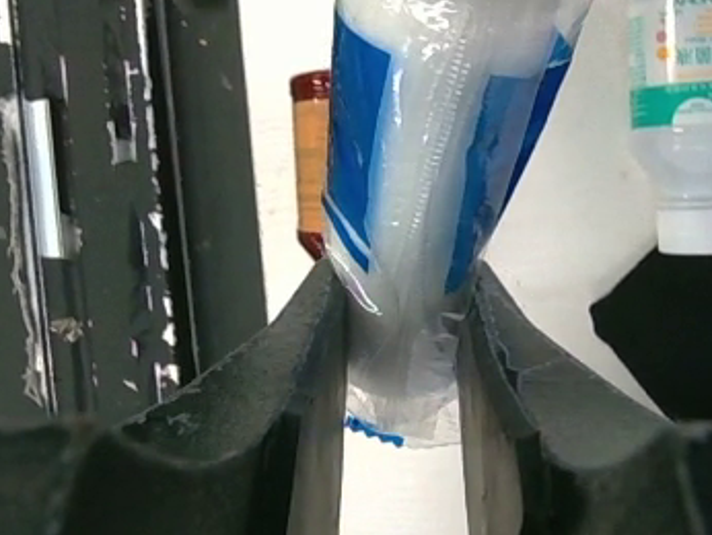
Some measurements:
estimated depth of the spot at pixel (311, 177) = 293 mm.
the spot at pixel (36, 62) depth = 352 mm.
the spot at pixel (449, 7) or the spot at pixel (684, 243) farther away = The spot at pixel (684, 243).
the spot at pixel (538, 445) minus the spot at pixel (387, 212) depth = -49 mm.
